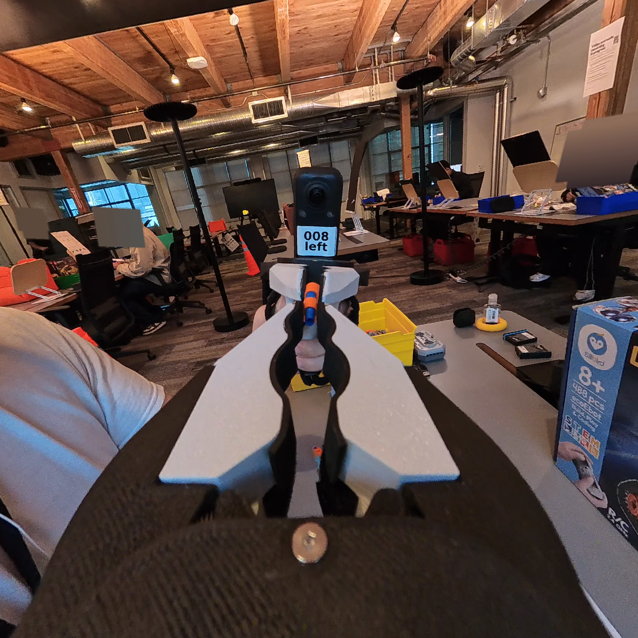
Out of the surface at (x=237, y=17) and the surface at (x=191, y=334), closest to the camera is the surface at (x=191, y=334).
Comparing how far the surface at (x=448, y=466) and the surface at (x=16, y=31) are from the camera, the farther is the surface at (x=16, y=31).
The distance between the lens and the surface at (x=54, y=0) is 2.13m.
Relative to the camera, the surface at (x=557, y=213) sits at a depth of 2.10m.
The depth at the surface at (x=246, y=458) is 0.07m.
The 3D distance between the surface at (x=557, y=213) and the surface at (x=191, y=334) comes to 3.24m.
